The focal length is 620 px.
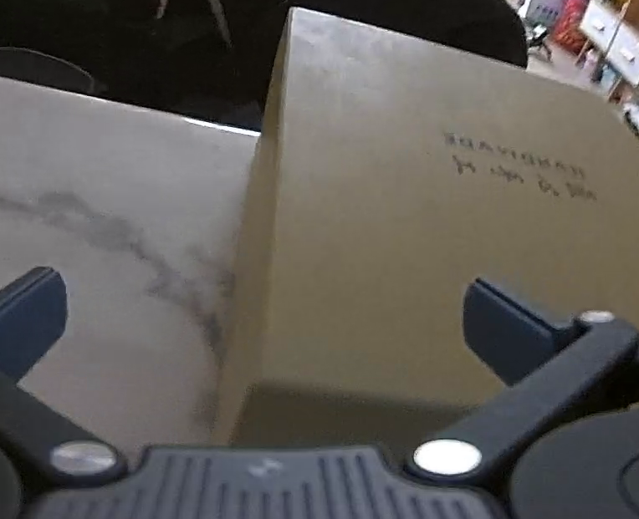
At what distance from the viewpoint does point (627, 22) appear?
8.776 feet

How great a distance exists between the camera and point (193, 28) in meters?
0.819

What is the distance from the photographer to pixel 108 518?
55 mm

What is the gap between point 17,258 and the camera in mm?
307

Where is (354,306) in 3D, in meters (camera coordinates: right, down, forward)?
(0.011, 0.015, 0.196)

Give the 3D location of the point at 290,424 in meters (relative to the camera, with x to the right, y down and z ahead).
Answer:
(-0.008, 0.050, 0.183)

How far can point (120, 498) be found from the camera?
0.191 ft

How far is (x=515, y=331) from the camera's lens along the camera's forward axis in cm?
11.8

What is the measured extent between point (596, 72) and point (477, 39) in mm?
2452

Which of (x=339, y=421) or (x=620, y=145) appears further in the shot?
(x=620, y=145)

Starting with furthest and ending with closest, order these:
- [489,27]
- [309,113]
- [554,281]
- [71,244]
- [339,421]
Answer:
[489,27]
[71,244]
[309,113]
[554,281]
[339,421]

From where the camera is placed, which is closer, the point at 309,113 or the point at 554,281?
the point at 554,281

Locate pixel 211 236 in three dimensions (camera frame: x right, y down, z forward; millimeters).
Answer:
(-64, -13, 367)

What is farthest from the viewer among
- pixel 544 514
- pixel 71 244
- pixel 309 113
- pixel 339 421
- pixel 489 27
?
pixel 489 27

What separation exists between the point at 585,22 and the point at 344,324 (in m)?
3.431

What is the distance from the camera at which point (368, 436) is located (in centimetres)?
18.8

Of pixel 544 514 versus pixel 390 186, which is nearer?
pixel 544 514

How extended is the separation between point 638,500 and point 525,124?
30.0 centimetres

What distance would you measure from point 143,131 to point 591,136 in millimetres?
300

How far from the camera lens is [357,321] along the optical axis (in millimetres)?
192

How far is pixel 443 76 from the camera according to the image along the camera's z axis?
34.1cm

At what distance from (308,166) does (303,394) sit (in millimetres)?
101

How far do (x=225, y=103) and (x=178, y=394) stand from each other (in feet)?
2.344
